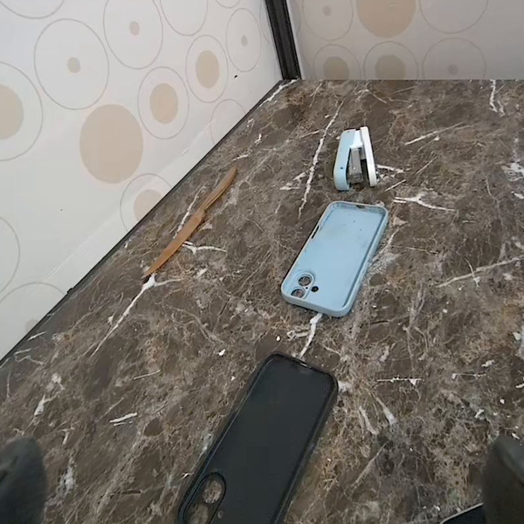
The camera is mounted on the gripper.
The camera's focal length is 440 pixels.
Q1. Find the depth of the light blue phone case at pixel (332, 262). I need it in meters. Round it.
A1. about 0.48m

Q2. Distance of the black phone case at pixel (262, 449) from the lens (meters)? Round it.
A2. about 0.35m

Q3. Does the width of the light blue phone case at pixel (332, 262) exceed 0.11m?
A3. no

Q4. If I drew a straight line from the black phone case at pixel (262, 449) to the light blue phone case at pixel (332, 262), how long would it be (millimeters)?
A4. about 192mm

